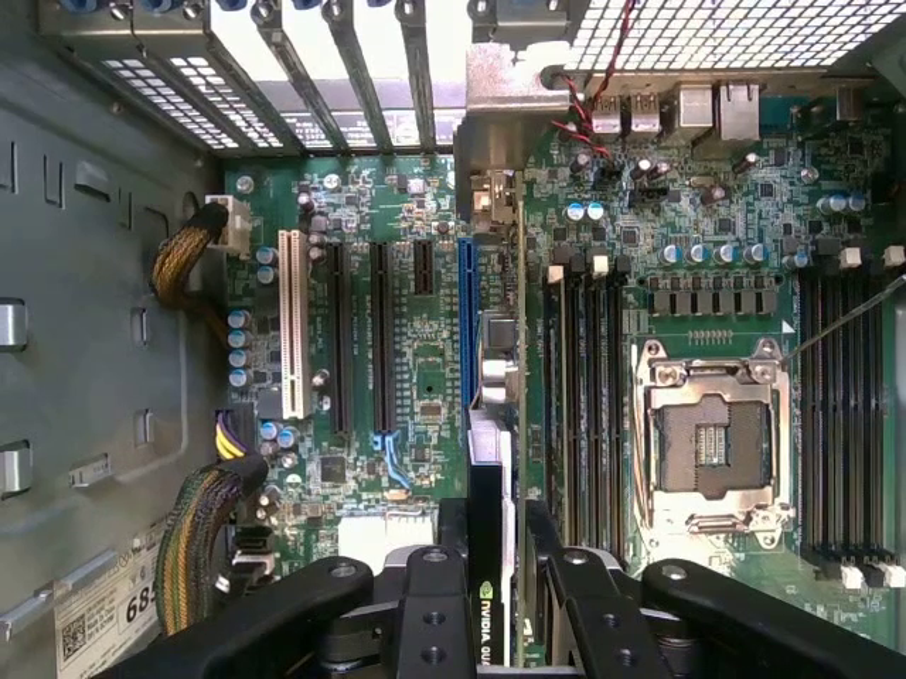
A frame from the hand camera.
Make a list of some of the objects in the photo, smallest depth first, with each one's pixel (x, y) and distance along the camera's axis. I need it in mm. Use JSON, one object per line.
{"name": "black braided cable bundle", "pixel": [205, 501], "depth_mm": 190}
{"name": "white PCI slot", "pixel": [292, 245], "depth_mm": 251}
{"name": "black memory slot", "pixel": [572, 286], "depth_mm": 256}
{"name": "red wire", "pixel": [582, 133], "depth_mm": 257}
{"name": "green computer motherboard", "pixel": [697, 259], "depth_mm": 257}
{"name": "black PCIe slot", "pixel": [381, 262], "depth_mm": 258}
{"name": "black PCIe slot", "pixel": [339, 266], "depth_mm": 259}
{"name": "black PCIe slot", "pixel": [423, 248], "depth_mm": 260}
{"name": "blue expansion slot", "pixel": [469, 290], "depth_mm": 260}
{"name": "black memory slot", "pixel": [593, 294], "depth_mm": 261}
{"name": "black memory slot", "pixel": [613, 296], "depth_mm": 261}
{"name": "black memory slot", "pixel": [551, 368], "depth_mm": 265}
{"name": "black memory slot", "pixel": [874, 495], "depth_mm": 266}
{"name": "blue cable", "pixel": [391, 460], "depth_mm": 267}
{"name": "silver CPU socket", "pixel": [712, 454], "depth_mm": 268}

